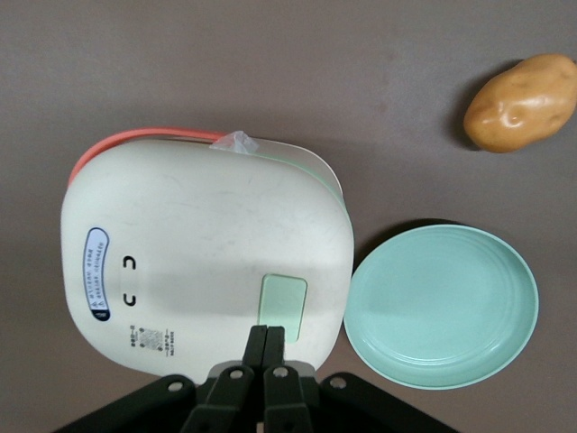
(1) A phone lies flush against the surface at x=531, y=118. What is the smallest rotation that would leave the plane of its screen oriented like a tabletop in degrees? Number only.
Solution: 7
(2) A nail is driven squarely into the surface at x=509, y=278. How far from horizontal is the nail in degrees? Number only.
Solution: 67
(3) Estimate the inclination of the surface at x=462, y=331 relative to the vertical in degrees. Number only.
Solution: 86
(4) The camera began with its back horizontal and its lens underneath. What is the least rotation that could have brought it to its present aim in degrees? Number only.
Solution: 18
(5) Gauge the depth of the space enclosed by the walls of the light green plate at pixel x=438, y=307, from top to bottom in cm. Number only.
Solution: 1.9
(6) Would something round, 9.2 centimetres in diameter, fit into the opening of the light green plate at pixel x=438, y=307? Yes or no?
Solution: Yes
